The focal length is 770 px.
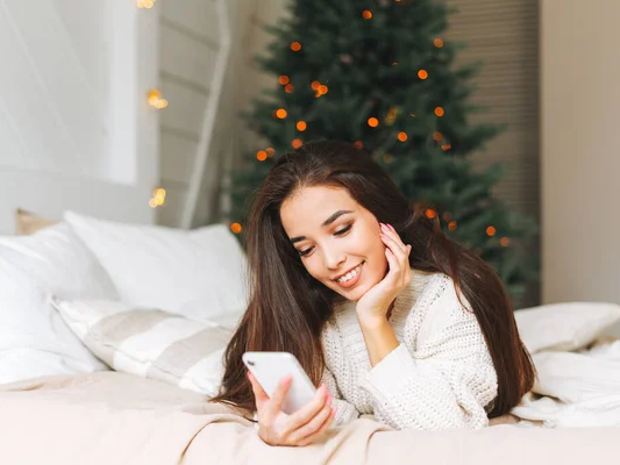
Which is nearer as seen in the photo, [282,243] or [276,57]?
[282,243]

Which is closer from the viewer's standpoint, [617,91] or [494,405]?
[494,405]

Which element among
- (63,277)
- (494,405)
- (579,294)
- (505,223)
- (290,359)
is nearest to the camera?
(290,359)

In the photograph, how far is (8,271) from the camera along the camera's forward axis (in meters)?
1.56

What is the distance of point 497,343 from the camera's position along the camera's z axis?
52.4 inches

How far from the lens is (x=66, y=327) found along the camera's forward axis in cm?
163

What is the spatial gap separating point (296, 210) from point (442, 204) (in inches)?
76.6

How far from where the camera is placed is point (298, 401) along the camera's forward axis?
1033 millimetres

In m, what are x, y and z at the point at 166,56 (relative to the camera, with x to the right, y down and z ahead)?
(-0.61, -0.75, 3.27)

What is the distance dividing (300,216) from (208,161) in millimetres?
2516

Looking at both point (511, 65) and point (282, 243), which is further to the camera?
point (511, 65)

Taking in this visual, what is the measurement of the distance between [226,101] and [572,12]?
182cm

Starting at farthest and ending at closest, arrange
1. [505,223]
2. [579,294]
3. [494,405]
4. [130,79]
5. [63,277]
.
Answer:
[579,294] > [505,223] > [130,79] > [63,277] > [494,405]

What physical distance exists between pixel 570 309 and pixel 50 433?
125 centimetres

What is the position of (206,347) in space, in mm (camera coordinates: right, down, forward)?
(-215, 238, 1593)

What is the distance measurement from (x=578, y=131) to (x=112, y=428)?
3281 millimetres

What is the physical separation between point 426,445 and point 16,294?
0.91 meters

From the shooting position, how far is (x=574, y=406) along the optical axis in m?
1.38

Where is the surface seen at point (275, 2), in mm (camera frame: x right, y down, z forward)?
(-202, -1329, 4443)

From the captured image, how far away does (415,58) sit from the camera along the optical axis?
3.18 meters

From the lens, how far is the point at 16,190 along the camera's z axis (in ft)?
6.78

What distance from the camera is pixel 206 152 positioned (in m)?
3.63

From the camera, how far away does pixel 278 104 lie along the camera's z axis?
3.39 metres
